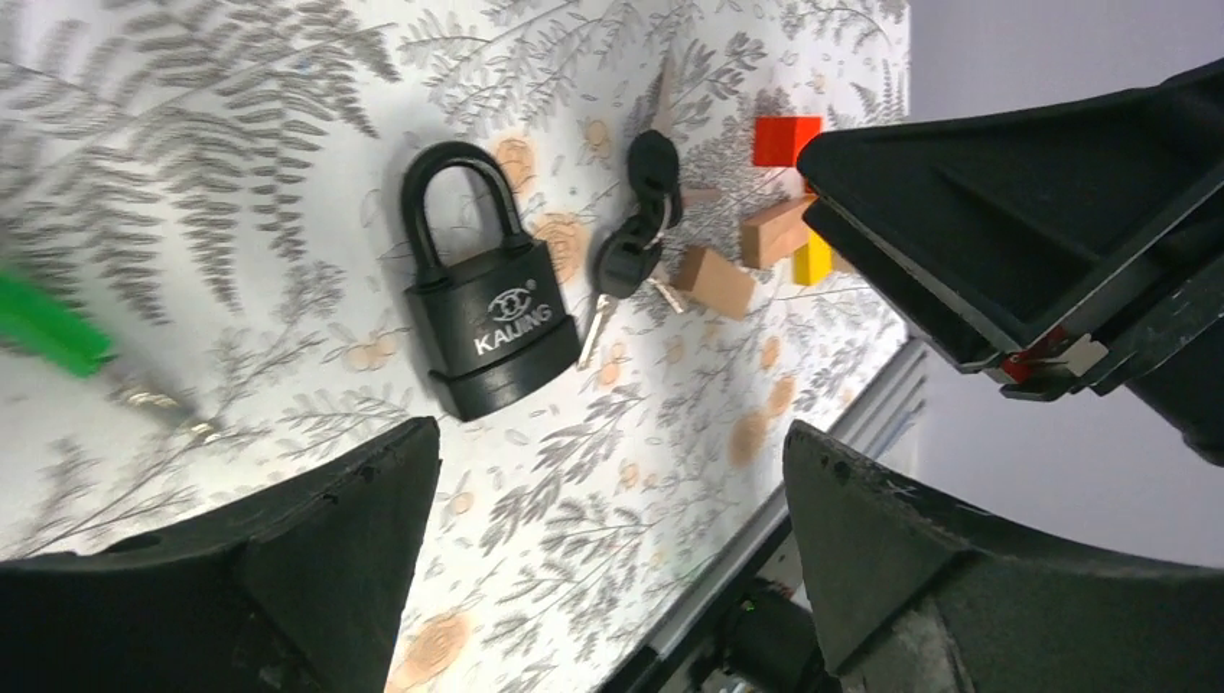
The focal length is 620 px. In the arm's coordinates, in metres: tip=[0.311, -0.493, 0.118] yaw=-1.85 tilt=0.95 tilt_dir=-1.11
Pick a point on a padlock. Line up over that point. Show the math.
Padlock: pixel (485, 309)
Where the gripper would land: (401, 347)
Offset right in the picture ≈ 0.017 m
Offset up in the picture ≈ 0.015 m
Picture right, in the arm's axes = (cos(yaw), sin(yaw)) = (cos(-1.85), sin(-1.85)) = (-0.276, -0.961)
Picture up, in the arm's axes = (-sin(yaw), cos(yaw)) = (0.961, -0.276)
Move = offset right × picture right + offset up × picture up = 0.017 × (-0.276, -0.961) + 0.015 × (0.961, -0.276) = (0.010, -0.020) m
Target = tip + move = (0.311, -0.493) + (0.010, -0.020) = (0.321, -0.513) m
Length of the move = √(0.010² + (-0.020)²) = 0.022 m
Lined up to begin with (within 0.02 m)? 0.022 ≥ 0.02, so no
